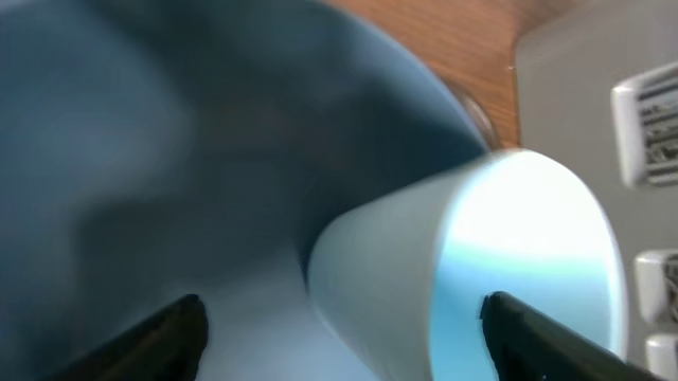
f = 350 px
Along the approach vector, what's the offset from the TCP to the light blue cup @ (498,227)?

~0.030 meters

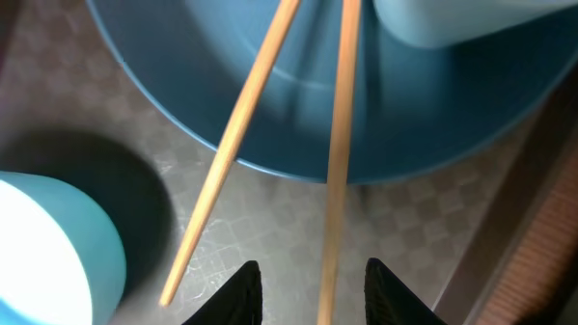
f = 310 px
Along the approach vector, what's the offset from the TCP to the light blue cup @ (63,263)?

~0.064 meters

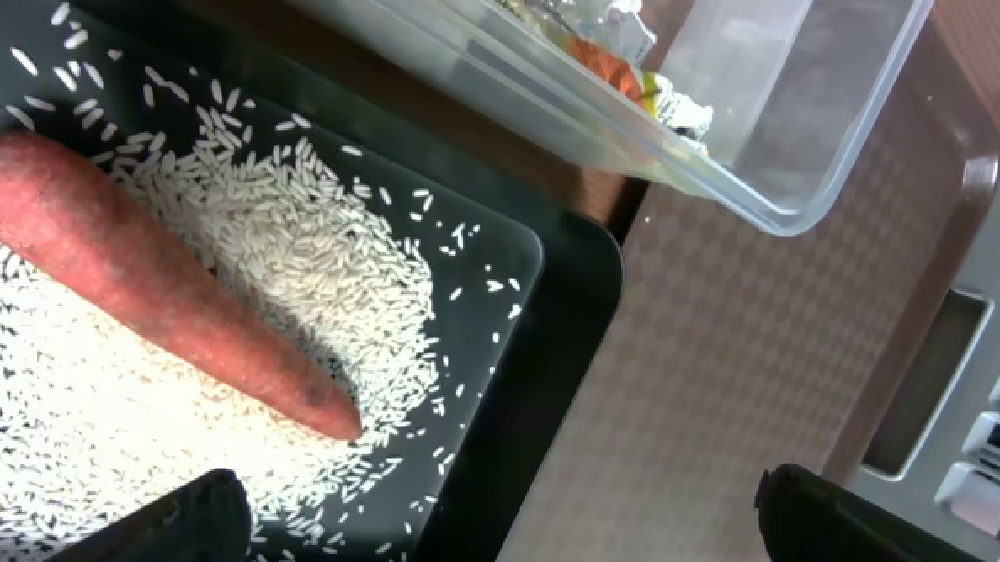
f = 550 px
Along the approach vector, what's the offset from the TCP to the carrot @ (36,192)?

~0.052 meters

